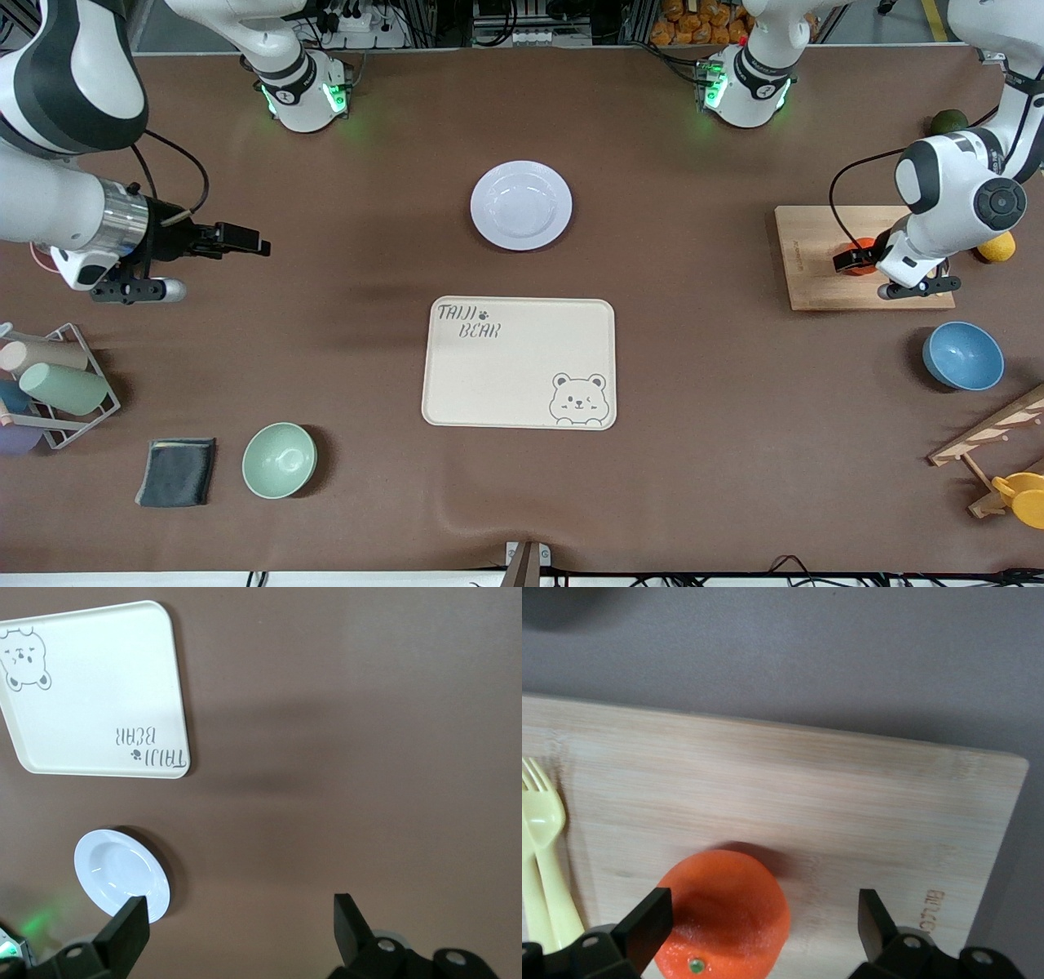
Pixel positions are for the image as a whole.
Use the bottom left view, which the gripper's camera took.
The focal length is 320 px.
**camera to the plate near (122, 873) distance pls
In centimeters, please.**
The camera is 64.0 cm from the plate near (122, 873).

**Checking: how far is the surface at (41, 821) from my camera right now in centimeters?**
Around 67.8 cm.

**For this image, determine the depth of the surface at (89, 627). In centimeters, please.**
Estimated at 48.7 cm.

